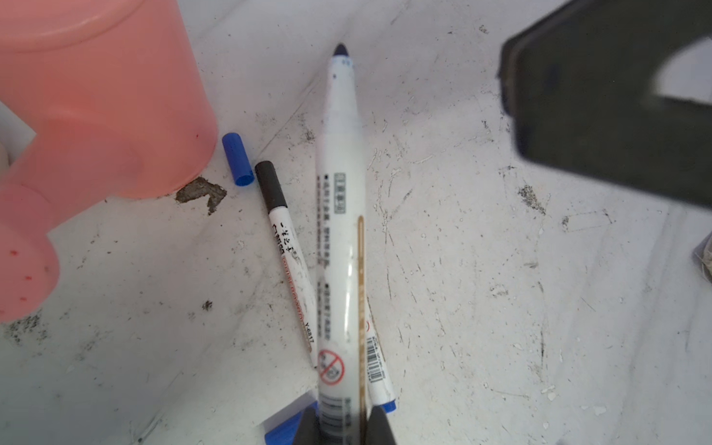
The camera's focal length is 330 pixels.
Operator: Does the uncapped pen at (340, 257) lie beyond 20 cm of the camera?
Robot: No.
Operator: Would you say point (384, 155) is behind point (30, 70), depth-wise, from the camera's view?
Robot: Yes.
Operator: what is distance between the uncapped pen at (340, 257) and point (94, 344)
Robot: 18.5 cm.
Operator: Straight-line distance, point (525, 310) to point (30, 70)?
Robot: 29.2 cm.
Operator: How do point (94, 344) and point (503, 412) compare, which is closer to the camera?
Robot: Point (94, 344).
